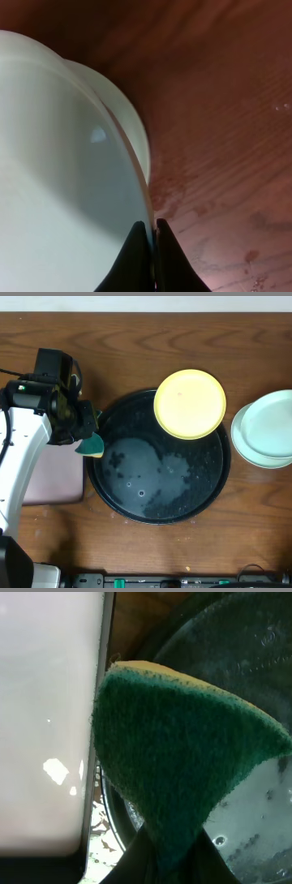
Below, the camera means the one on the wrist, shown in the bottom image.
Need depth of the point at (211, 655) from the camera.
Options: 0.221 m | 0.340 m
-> 0.221 m
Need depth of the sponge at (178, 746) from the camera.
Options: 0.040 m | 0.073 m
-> 0.073 m
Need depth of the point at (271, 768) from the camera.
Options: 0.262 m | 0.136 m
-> 0.262 m
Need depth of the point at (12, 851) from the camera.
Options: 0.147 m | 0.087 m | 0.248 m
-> 0.248 m
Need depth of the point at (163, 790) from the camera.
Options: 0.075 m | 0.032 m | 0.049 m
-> 0.075 m
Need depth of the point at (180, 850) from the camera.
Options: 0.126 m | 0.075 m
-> 0.075 m
